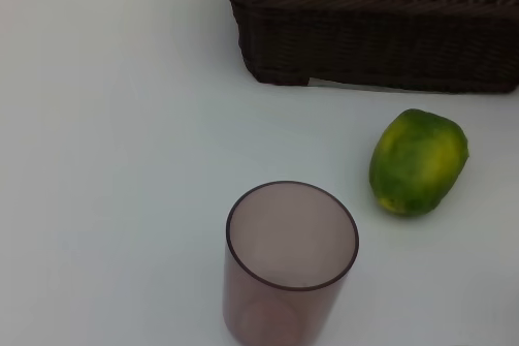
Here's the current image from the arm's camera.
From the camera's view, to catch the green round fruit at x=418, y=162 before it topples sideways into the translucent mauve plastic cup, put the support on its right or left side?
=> left
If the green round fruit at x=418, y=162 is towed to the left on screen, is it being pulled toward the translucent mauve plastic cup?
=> yes
